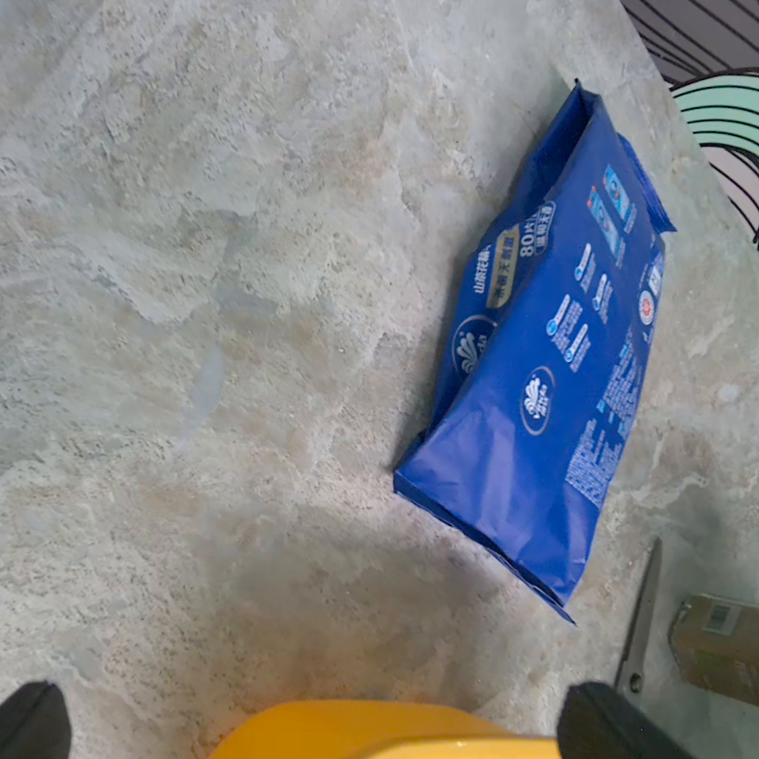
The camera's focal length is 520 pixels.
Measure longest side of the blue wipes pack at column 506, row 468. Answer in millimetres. 200 mm
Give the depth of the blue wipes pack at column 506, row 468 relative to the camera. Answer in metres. 0.221 m
